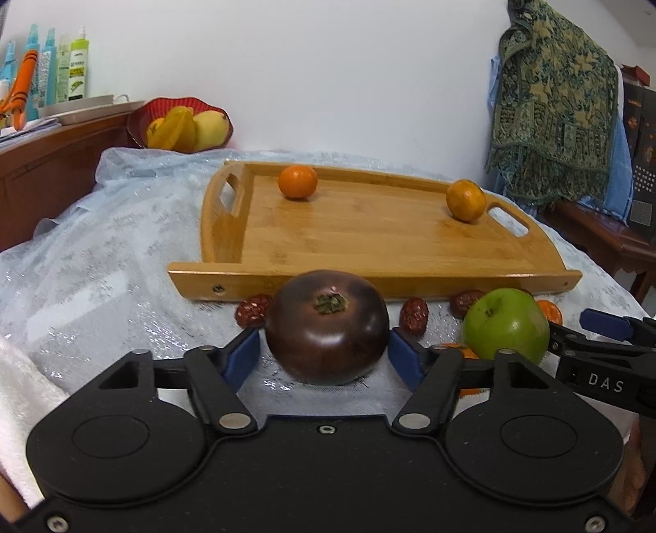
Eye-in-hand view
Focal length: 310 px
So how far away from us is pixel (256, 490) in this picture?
1.6 in
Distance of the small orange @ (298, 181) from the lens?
12.1 in
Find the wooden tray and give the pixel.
(369, 230)
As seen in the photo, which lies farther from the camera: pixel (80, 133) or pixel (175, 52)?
Pixel (175, 52)
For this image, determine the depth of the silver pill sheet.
This photo doesn't show any silver pill sheet.
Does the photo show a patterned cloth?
Yes
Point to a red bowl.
(158, 108)
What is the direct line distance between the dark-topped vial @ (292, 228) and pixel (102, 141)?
I don't see any dark-topped vial in this image.
